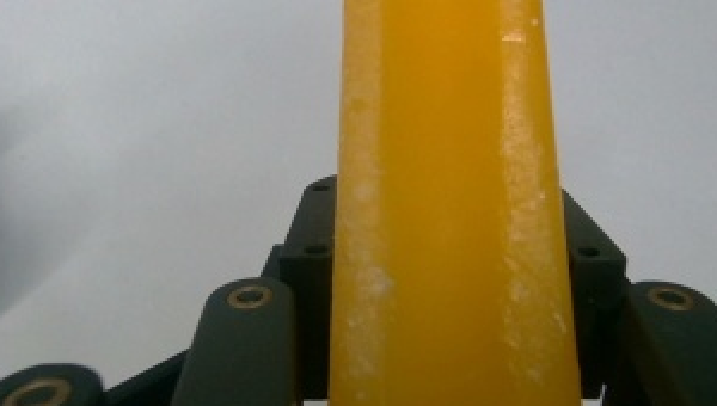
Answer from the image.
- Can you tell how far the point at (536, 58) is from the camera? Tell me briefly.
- Its depth is about 3.3 inches.
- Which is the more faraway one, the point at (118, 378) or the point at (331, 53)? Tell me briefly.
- Farther: the point at (331, 53)
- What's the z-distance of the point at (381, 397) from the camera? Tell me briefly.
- The point at (381, 397) sits about 2.7 inches away.
